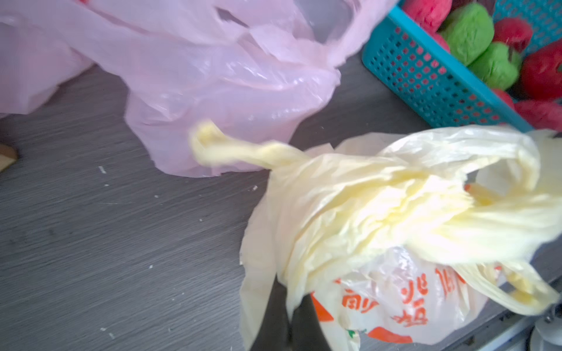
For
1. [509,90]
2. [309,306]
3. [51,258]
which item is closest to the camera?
[309,306]

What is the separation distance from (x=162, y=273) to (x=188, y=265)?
2.8 centimetres

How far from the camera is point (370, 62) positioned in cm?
28.5

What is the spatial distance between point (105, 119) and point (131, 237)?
0.14 m

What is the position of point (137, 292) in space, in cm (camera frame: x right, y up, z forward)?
(-16.0, -12.5, 21.3)

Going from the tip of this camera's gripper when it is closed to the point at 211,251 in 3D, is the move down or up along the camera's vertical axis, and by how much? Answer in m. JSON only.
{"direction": "down", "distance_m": 0.039}

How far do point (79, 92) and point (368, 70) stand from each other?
1.274 feet

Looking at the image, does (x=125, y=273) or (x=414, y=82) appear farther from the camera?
(x=414, y=82)

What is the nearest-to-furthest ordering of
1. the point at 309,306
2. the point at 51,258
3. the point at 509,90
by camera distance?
the point at 309,306, the point at 51,258, the point at 509,90

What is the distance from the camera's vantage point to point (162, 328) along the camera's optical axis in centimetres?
21.1

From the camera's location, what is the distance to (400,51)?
9.23 inches

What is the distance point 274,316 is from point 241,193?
0.19 m

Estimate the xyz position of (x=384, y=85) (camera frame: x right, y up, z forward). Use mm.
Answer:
(154, 122, 302)

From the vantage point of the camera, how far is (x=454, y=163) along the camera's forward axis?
9.1cm

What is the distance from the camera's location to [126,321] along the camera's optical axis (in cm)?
20.7

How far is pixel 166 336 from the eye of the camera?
0.690 ft

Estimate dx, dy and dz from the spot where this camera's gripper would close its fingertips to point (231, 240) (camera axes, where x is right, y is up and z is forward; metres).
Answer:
(-0.064, -0.028, 0.140)

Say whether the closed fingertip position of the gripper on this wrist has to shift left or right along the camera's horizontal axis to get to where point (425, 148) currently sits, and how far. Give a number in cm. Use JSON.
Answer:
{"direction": "right", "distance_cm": 6.5}

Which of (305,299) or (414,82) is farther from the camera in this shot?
(414,82)

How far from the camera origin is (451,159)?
92 mm

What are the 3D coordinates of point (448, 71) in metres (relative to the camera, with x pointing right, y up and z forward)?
(0.166, 0.094, 0.198)

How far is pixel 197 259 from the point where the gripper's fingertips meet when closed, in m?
0.17

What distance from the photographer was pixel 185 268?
0.734 ft

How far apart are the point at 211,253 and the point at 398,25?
306 mm

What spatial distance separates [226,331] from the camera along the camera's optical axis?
21.9 centimetres

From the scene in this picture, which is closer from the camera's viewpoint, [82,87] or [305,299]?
[305,299]

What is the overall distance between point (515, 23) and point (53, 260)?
64.9 centimetres
